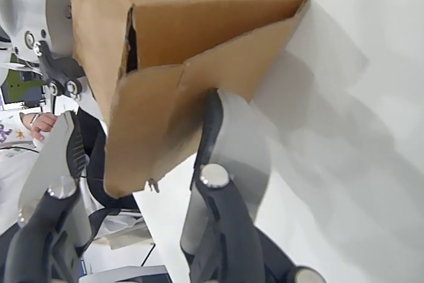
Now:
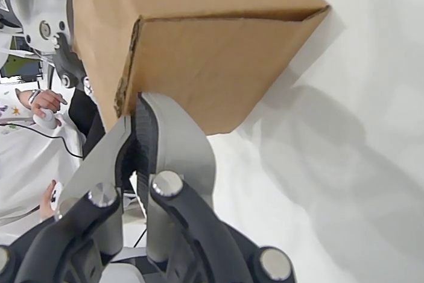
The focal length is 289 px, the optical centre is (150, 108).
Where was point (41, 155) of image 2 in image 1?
hidden
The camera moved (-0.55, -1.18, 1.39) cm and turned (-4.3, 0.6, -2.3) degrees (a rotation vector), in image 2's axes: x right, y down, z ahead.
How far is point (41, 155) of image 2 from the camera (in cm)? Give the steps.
Same point in image 1: hidden, so can't triangulate
Estimated depth: about 84.8 cm
